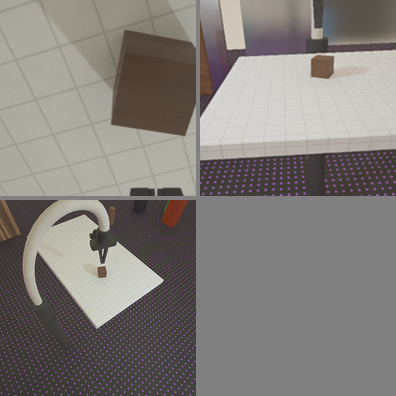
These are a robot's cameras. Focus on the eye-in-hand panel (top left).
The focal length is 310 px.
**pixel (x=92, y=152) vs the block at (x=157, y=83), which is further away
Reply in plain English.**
Depth comparison of pixel (x=92, y=152) and the block at (x=157, y=83): the farther is pixel (x=92, y=152).

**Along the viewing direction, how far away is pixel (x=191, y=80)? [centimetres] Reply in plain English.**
Pixel (x=191, y=80) has a depth from the camera of 16.6 centimetres.

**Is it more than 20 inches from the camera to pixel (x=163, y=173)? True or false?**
false

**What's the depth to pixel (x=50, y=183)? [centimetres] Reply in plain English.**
Pixel (x=50, y=183) lies at roughly 26.8 centimetres from the camera.

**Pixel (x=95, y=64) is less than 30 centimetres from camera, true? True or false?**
true

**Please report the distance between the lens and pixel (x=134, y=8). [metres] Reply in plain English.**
From where the picture was taken, pixel (x=134, y=8) is about 0.196 metres away.

